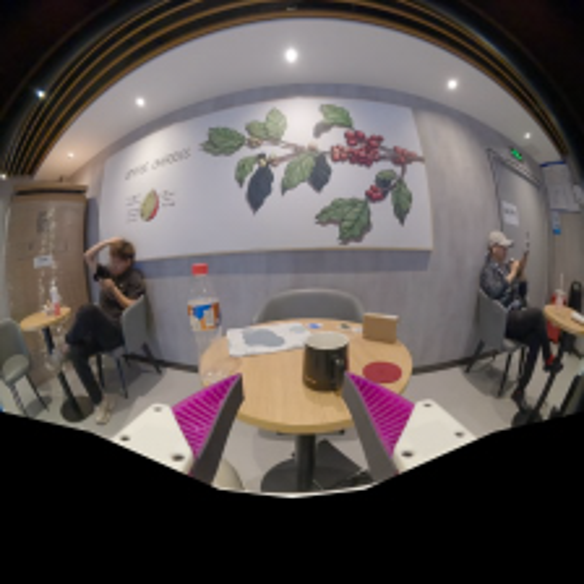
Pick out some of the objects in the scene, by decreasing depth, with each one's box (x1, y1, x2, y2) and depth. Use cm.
gray chair: [253, 289, 365, 323]; 142.8 cm
botanical wall picture: [201, 104, 425, 245]; 140.6 cm
gray chair: [96, 295, 162, 399]; 140.5 cm
white paper sheet: [227, 323, 313, 357]; 67.1 cm
brown cardboard box: [362, 313, 399, 344]; 61.8 cm
red round coaster: [362, 362, 402, 383]; 45.7 cm
black mug: [302, 331, 349, 391]; 39.3 cm
plastic bottle: [188, 263, 222, 383]; 39.0 cm

